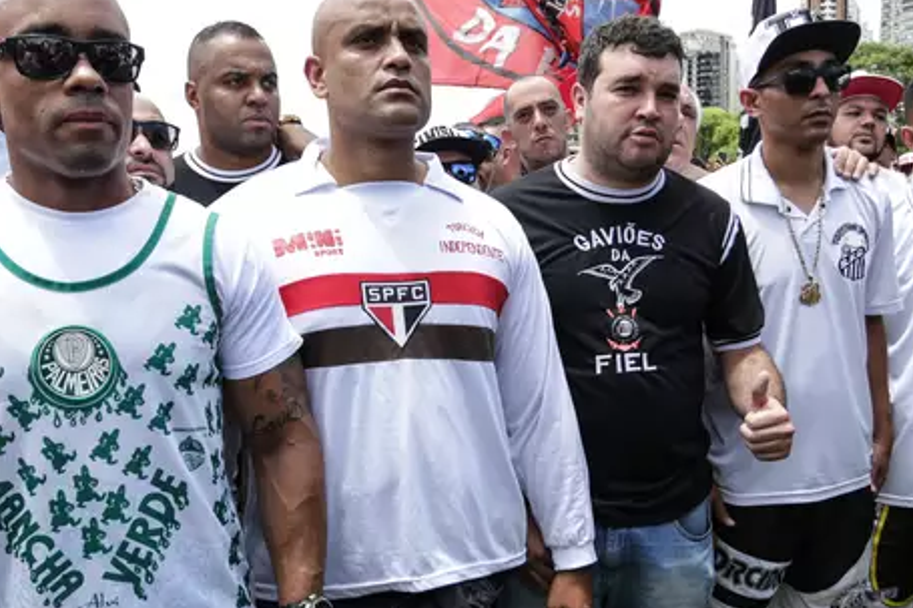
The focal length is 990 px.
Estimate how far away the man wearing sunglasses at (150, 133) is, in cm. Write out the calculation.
Edges: (150, 99), (143, 180)
Real size ≈ 32.4 cm
Size in the image = sqrt((150 - 143)^2 + (180 - 99)^2) = 81 px
Depth = focal length * real size / size in the image = 990 * 32.4 / 81 = 396.0 cm
